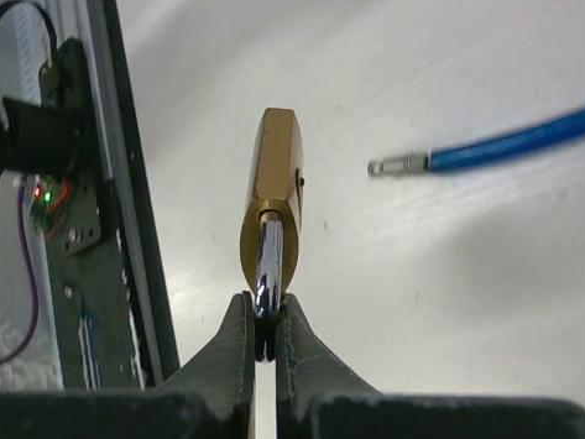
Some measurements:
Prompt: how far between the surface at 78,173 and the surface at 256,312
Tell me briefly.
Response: About 35.6cm, straight-line.

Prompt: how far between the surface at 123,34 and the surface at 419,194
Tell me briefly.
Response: About 30.6cm, straight-line.

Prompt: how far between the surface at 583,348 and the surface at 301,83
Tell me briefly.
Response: About 20.7cm, straight-line.

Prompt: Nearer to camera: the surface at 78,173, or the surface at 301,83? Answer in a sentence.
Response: Pretty sure it's the surface at 301,83.

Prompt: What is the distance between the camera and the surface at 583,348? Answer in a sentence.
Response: The depth is 20.5cm.

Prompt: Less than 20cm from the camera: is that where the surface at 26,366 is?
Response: No.

